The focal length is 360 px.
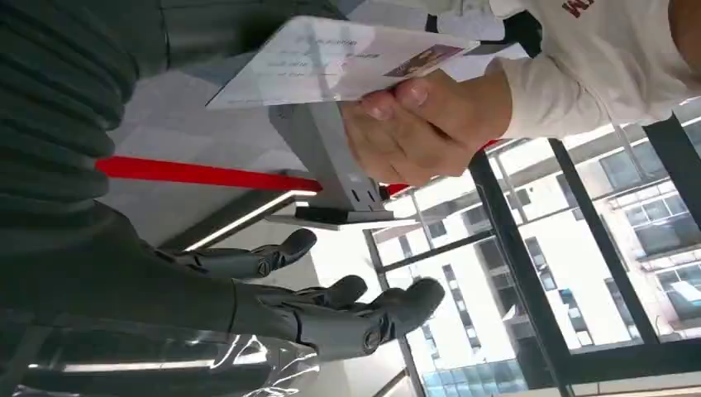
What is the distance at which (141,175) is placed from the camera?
781 mm

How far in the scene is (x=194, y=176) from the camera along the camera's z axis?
0.885 m
